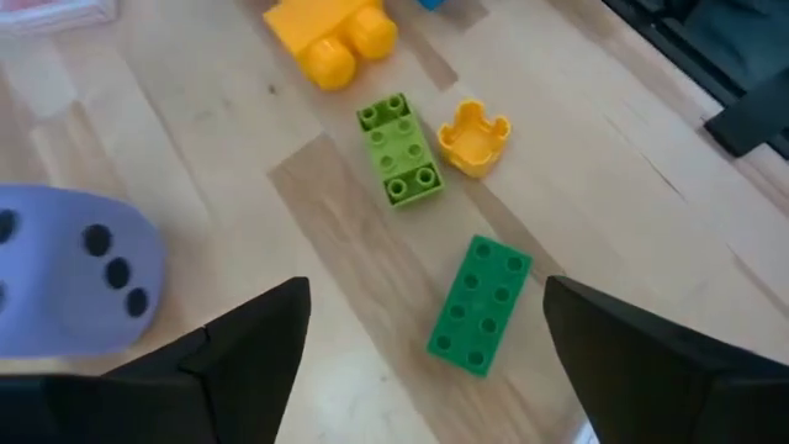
Operator: Suppose an object were set at the exact midpoint of the yellow brick at (331, 28) and the dark green brick at (481, 302). Would it show up right of the yellow brick at (331, 28) in the image?
A. no
B. yes
Robot: B.
Operator: To swap the yellow brick at (331, 28) and the dark green brick at (481, 302), which way should someone at the camera slide the dark green brick at (481, 302), left or right?
A. right
B. left
Robot: B.
